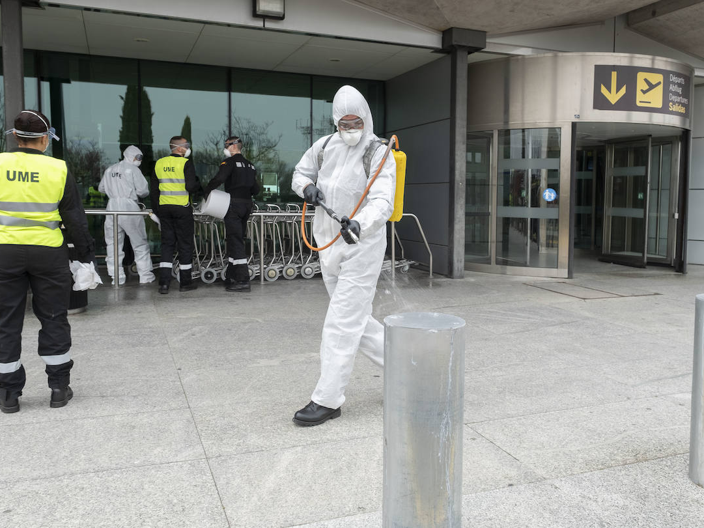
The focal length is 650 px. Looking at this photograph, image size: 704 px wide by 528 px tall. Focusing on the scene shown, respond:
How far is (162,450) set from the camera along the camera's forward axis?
10.8 feet

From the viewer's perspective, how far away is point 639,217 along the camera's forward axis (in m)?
11.9

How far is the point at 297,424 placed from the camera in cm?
363

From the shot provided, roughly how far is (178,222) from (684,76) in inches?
310

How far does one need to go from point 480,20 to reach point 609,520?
7.61 m

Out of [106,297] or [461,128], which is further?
[461,128]

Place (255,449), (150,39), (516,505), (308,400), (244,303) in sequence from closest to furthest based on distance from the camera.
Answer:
(516,505)
(255,449)
(308,400)
(244,303)
(150,39)

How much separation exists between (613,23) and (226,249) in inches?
285

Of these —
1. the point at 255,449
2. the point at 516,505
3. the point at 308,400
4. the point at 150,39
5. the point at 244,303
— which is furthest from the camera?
the point at 150,39

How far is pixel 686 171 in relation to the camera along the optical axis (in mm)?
10492

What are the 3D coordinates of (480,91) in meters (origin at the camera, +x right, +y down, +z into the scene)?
(1.99, -2.68, 10.11)

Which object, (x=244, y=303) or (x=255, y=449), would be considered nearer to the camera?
(x=255, y=449)

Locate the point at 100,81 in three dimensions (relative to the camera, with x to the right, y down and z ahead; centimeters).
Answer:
(-395, -287, 1035)

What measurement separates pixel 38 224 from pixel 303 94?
27.1ft

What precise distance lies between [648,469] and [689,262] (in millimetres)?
10506

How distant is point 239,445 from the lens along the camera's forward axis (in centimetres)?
335

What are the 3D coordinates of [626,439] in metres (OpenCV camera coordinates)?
(1.46, 0.93, 3.45)

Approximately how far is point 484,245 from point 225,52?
4.95m

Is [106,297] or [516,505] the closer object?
[516,505]

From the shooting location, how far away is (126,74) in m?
10.5

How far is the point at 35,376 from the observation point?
4.58 metres

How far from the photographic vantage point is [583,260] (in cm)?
1296

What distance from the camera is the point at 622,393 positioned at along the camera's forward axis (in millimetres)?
4238
